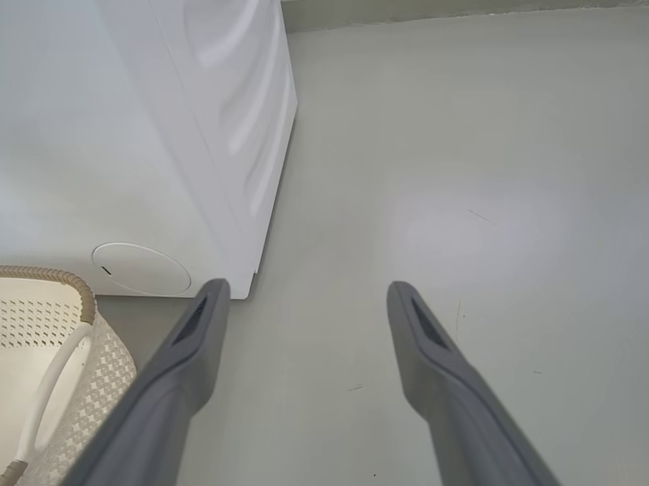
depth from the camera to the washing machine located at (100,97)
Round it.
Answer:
0.24 m
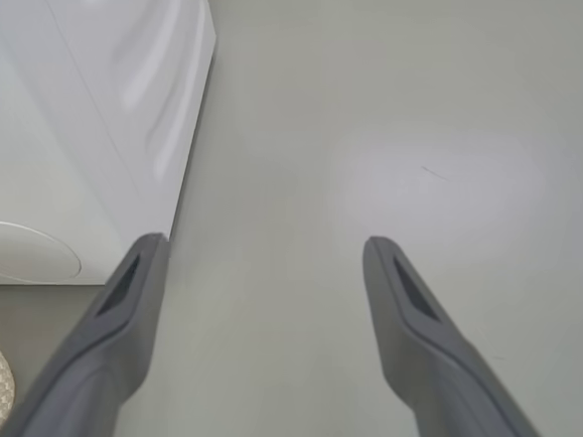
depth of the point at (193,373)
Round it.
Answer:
0.42 m
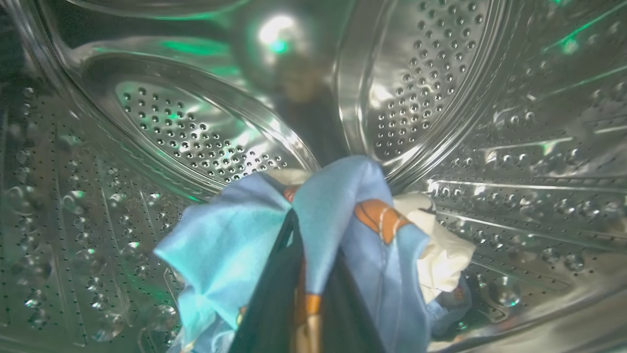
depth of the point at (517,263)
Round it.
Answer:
0.21 m
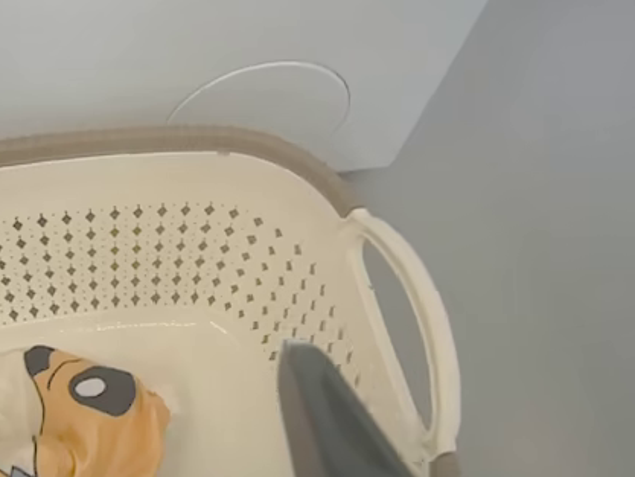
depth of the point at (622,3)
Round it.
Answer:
0.68 m
